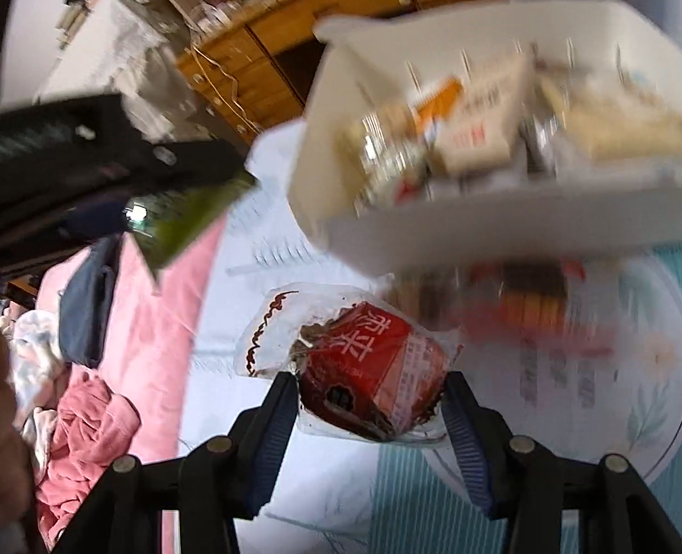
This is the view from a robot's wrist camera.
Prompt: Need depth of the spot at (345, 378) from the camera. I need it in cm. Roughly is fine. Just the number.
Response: 11

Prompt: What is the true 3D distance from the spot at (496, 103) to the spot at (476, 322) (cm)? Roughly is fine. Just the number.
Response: 14

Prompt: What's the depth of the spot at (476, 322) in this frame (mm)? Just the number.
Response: 206

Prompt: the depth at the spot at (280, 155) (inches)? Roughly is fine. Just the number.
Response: 16

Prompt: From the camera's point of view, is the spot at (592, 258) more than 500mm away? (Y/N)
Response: N

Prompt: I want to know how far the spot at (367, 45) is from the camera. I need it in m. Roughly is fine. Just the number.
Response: 0.29

